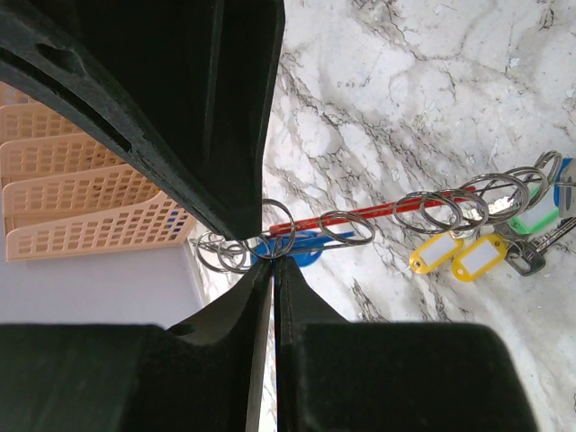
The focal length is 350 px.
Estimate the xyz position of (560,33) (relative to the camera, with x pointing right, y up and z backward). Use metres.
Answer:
(0.177, 0.123, -0.230)

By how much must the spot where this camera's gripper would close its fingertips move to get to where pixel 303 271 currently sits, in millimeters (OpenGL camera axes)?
(22, -43, -282)

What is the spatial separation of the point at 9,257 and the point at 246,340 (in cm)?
60.2

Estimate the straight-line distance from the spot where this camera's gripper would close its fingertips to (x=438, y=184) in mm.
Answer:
204

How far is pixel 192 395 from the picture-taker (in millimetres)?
47

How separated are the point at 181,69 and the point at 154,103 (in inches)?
0.53

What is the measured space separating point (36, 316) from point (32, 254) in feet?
0.310

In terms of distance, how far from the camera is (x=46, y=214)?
58.5cm

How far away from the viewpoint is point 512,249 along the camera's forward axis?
10.02 inches

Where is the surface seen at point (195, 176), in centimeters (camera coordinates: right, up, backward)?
(-2.9, 1.3, -10.7)

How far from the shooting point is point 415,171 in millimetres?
313

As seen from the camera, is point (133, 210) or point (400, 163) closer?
point (400, 163)

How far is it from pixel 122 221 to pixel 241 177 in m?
0.505

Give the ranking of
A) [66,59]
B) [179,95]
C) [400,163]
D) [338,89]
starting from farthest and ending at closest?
1. [338,89]
2. [400,163]
3. [179,95]
4. [66,59]

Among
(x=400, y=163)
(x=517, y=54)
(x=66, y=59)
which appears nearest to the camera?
(x=66, y=59)

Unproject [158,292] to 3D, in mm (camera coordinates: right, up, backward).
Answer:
(-238, -130, -632)

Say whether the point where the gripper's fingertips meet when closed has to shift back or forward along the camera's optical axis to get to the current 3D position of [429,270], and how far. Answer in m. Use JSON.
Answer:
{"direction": "forward", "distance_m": 0.145}

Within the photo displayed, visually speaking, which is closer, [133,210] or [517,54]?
[517,54]

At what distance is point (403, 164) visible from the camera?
322 millimetres

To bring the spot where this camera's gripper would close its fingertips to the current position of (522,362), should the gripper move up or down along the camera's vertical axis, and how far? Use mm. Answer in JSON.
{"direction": "down", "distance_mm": 85}

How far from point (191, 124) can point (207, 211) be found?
0.028 m

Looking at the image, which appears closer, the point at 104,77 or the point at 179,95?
the point at 104,77

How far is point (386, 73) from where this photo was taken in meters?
0.330

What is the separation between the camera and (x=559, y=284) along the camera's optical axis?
0.237 metres

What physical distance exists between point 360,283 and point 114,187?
460 mm

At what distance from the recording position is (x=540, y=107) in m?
0.240

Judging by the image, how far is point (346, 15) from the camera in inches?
14.28
